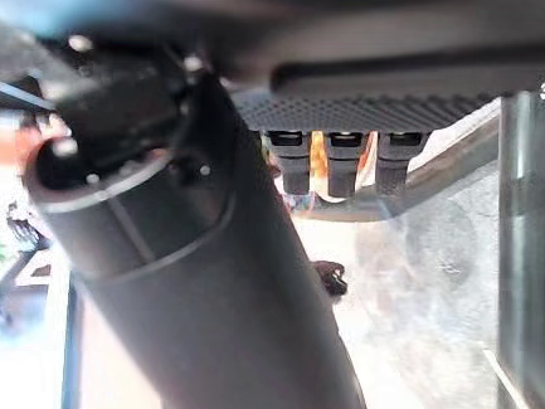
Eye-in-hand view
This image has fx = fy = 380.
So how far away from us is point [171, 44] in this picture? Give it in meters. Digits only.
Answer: 0.055
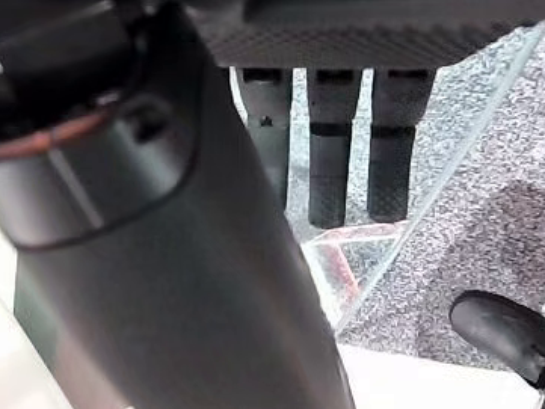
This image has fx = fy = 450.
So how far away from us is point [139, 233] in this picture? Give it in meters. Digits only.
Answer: 0.062
